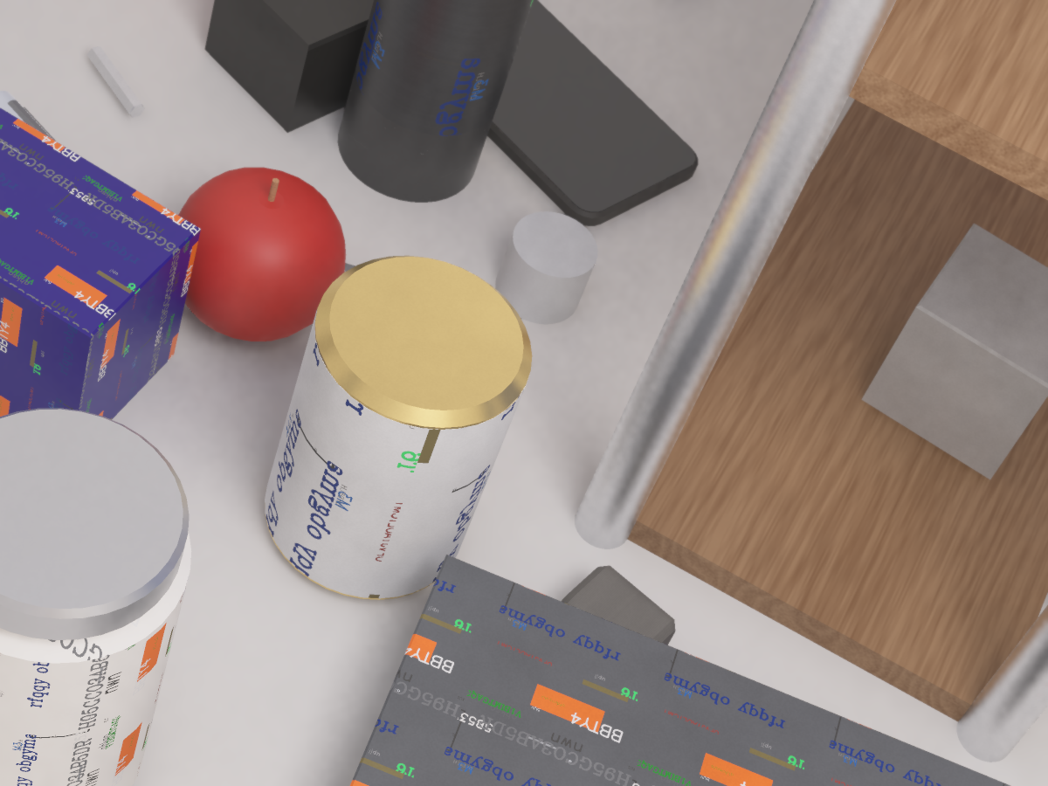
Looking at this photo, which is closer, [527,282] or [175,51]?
[527,282]

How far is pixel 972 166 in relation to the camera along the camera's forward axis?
103.6 centimetres

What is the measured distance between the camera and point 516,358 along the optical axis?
763mm

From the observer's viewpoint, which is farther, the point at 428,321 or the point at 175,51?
the point at 175,51

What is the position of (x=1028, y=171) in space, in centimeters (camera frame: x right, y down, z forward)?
(15.0, -6.6, 68.1)

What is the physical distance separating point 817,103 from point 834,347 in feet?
0.881

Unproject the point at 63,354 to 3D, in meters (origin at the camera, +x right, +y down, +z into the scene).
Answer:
(-0.158, -0.013, 0.784)

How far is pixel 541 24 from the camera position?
102.8 centimetres

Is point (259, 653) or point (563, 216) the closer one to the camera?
point (259, 653)

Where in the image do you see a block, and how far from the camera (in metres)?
(290,52), 0.929 metres

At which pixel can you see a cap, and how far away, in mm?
(547, 266), 906 mm

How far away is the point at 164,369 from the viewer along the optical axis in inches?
33.99

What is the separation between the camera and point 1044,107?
27.22 inches

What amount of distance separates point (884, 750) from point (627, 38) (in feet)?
1.298

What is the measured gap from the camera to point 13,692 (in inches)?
25.72

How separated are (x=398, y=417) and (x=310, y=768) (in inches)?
5.03

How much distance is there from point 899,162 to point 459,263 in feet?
0.720

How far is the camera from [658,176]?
98.6 centimetres

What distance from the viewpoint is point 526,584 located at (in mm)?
844
